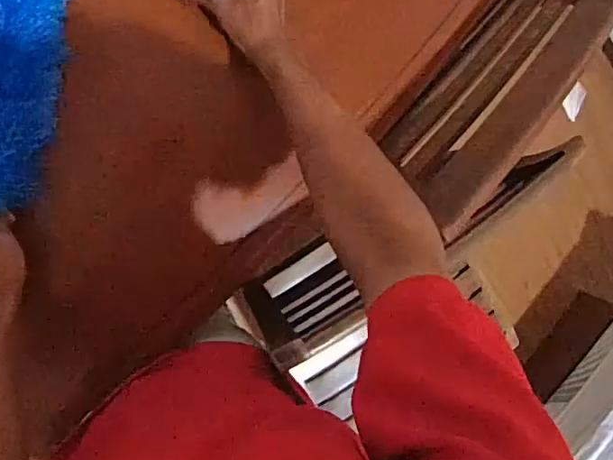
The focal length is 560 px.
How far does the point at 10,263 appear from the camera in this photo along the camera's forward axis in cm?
47.6

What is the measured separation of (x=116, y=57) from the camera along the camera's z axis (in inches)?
22.12

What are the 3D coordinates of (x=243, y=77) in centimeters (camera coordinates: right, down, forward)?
(-6.7, -16.9, 60.2)

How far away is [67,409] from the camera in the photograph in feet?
1.951

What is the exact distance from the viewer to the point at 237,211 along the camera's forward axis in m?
0.629

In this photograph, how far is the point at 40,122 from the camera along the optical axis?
1.708 ft

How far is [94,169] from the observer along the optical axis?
0.575m

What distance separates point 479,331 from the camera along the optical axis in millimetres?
342

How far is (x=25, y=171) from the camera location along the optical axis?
1.719 ft

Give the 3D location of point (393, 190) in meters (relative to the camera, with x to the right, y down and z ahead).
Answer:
(0.071, -0.030, 0.447)

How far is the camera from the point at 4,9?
46.0cm
